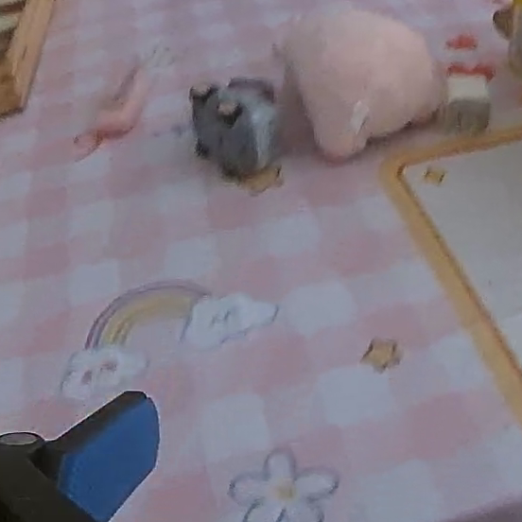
If only the left half of the picture were kept, would the pink plush toy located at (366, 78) be cropped out? yes
Splitting the image down the middle, would the right piece hold less or more of the pink plush toy than the left piece? more
